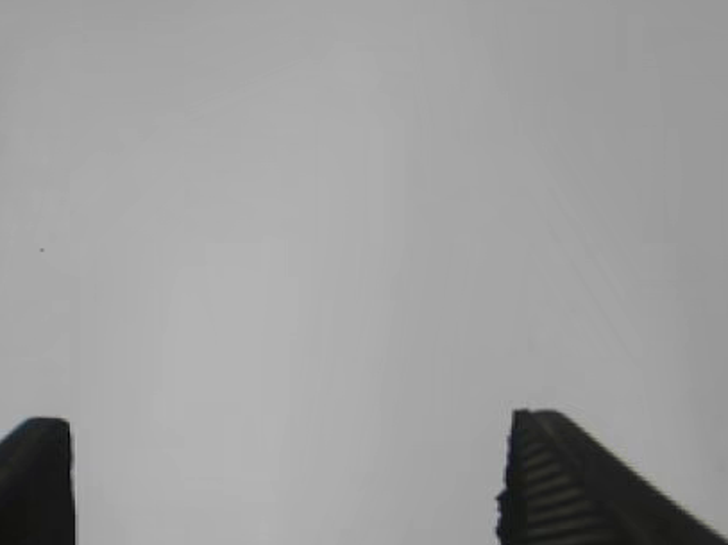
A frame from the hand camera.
Between the surface at <589, 183> and the surface at <369, 324>, the one that lies farther from the camera is the surface at <589, 183>.
Weighing the surface at <576, 377> against the surface at <83, 63> for camera distance, the nearer is the surface at <576, 377>.
The real-world distance between the surface at <589, 183> and the surface at <369, 324> is approximately 0.16 m.
From where the picture was taken, the surface at <20, 335> is about 0.40 m away.
From the viewpoint of this photo, the surface at <499, 272> is 0.45 m away.
Looking through the camera, the surface at <535, 159> is about 0.50 m away.
